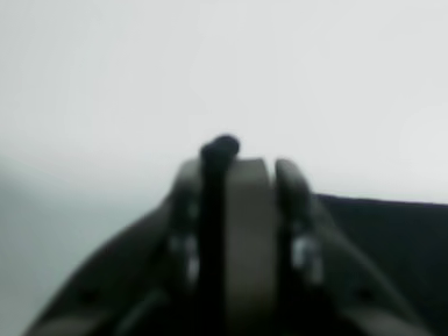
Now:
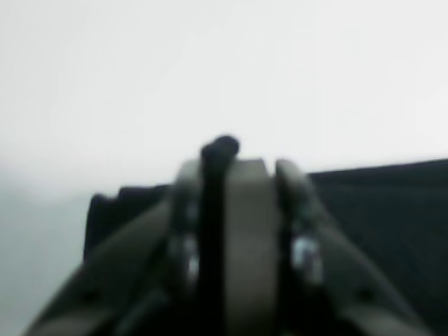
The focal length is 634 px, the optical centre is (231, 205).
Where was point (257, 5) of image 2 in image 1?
[260, 101]
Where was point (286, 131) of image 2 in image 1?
hidden
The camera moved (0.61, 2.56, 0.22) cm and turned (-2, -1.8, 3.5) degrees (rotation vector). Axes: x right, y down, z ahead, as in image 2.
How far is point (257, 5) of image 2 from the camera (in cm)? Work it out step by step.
In image 1: (260, 101)
Lens distortion: small
With the camera's turn undone = (260, 101) rotated by (2, 1.8, -3.5) degrees = (273, 76)
Disparity in y = 76 - 5 = 71 px
Pixels from centre = 76 - 205 = -129 px
Depth = (focal length · move down - pixels from centre · move ahead) / disparity = (634 · 2.56 - (-129) · 0.22) / 71 = (1623.04 - (-28.38)) / 71 = 1651.42 / 71 = 23.3 cm
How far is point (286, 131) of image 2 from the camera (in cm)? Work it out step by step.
In image 1: hidden, so can't triangulate
Estimated depth ≈ 22.3 cm
